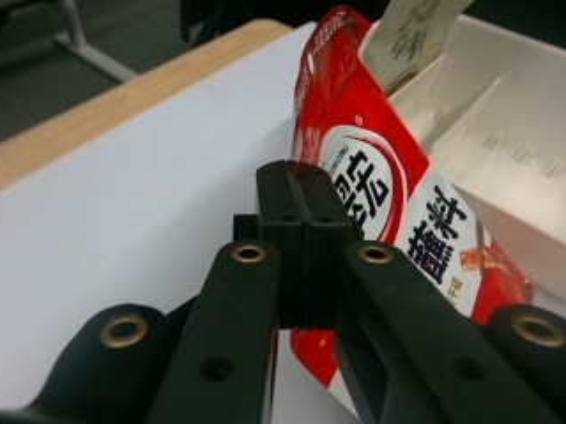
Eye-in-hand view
> The surface at (375,281) is how far from the camera? [cm]
around 7.0 cm
> Based on this photo, what's the distance between the red packet located at (358,168) and the tray located at (561,177)? [cm]
around 27.1 cm
> If I'm looking through this camera, how far away is the tray located at (561,177)? [cm]
around 33.4 cm
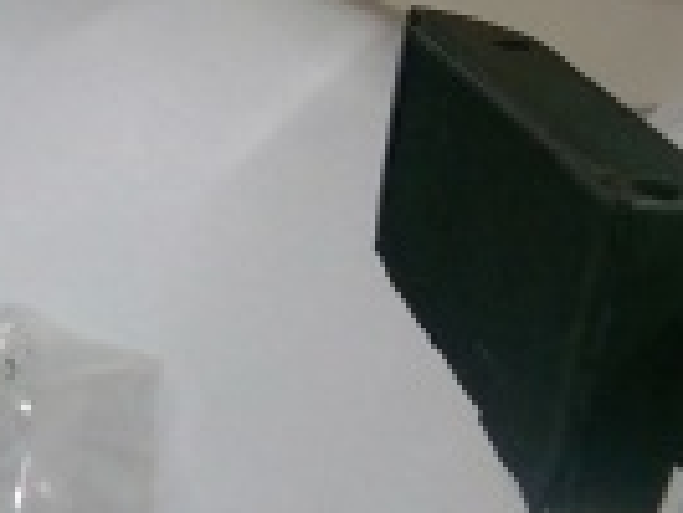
> The surface at (89,315) is how far from the camera? [cm]
around 26.9 cm
> Based on this photo, what's the distance between the surface at (207,176) and the surface at (228,17)? [cm]
around 8.1 cm
> If I'm looking through this camera, how far away is the surface at (649,248)? [cm]
around 8.4 cm
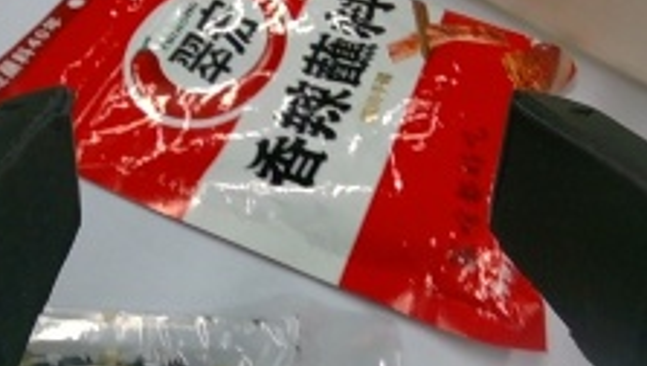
> The surface at (454,254) is how far from the camera? [cm]
around 21.9 cm
> Based on this photo, what's the distance between the red packet located at (285,100) and the surface at (245,108)? [cm]
around 1.7 cm
> If I'm looking through this camera, how far away is the red packet located at (285,100)? [cm]
around 24.9 cm
